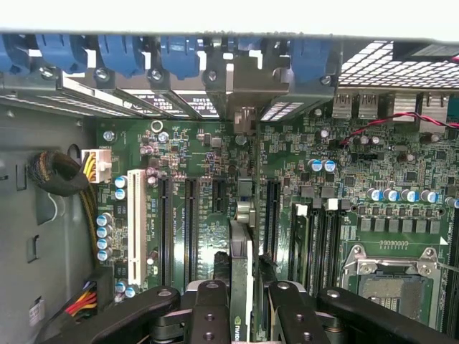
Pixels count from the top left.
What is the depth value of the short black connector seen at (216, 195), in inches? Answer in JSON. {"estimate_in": 8.4}
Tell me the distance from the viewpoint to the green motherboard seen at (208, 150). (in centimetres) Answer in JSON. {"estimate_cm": 21.3}
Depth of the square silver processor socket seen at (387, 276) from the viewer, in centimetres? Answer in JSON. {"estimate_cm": 21.6}
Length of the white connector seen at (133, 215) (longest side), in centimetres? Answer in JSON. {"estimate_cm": 8.7}
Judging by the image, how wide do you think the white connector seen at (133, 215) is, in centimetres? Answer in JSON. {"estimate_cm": 1.4}
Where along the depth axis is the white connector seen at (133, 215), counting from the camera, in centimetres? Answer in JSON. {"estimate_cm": 20.7}
